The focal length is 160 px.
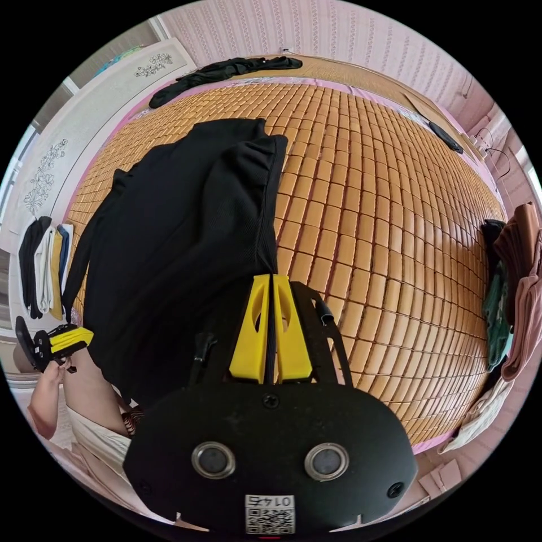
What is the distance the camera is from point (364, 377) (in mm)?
144

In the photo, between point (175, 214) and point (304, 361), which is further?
point (175, 214)

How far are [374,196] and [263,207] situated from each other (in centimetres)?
15.3

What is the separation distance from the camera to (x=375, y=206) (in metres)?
0.172

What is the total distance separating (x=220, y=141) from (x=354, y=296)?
1.009 feet

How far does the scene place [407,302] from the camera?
0.150 m

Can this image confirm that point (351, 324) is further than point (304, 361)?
Yes

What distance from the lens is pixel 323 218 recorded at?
0.181 metres

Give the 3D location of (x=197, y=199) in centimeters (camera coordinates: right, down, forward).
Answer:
(-9.6, -10.1, 18.4)

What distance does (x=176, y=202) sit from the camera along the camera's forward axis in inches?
7.39

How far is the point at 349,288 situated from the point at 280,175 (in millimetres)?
162

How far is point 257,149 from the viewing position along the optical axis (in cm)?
16.9

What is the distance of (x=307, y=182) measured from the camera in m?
0.190

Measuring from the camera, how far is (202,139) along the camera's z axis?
8.25 inches

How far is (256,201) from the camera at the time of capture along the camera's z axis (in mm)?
172

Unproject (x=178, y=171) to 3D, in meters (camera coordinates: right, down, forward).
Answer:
(-0.149, -0.168, 0.199)

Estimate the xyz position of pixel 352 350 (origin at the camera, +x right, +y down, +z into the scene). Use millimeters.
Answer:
(93, 83, 152)

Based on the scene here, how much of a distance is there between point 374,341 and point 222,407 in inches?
6.97

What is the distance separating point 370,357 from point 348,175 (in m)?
0.241

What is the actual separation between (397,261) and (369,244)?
0.044 metres
